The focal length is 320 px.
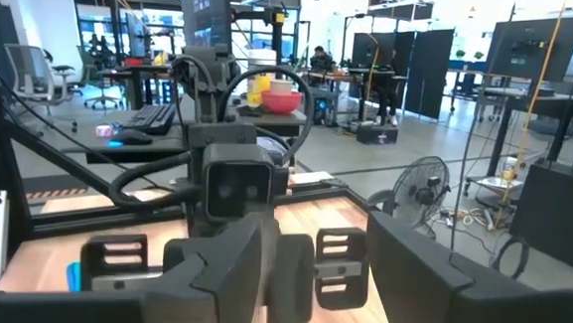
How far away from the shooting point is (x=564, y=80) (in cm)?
218.7

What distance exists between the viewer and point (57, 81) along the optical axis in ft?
14.846

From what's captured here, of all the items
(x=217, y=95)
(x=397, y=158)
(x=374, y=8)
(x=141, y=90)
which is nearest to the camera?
(x=217, y=95)

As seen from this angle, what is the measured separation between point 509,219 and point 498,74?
116.8cm

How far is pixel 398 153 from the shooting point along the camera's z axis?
408.9 cm

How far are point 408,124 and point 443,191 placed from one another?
345.0cm

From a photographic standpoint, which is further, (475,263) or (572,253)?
(572,253)

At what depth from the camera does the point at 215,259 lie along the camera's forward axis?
69 mm

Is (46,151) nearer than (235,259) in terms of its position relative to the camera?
No

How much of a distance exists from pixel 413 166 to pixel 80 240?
6.257 feet

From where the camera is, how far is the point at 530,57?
2.336 m

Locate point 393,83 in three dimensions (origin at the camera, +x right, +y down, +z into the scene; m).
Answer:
(1.611, -1.161, 4.849)

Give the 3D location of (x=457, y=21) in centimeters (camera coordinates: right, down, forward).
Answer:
(261.1, -213.7, 492.6)

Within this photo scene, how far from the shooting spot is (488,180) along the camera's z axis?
2873 mm

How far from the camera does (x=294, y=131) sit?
1.105 metres

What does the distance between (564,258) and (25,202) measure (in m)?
2.749

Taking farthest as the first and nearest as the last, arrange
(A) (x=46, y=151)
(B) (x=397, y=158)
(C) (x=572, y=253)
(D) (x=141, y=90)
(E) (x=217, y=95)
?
(B) (x=397, y=158) > (D) (x=141, y=90) > (C) (x=572, y=253) > (A) (x=46, y=151) > (E) (x=217, y=95)

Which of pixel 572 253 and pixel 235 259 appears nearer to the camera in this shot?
pixel 235 259

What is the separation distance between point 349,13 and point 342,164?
3.092 metres

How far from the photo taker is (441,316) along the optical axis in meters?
0.064

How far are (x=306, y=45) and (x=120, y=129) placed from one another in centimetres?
481.1

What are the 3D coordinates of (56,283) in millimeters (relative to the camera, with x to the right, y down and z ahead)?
(-367, 195, 504)

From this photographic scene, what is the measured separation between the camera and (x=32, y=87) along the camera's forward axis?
412.6 centimetres
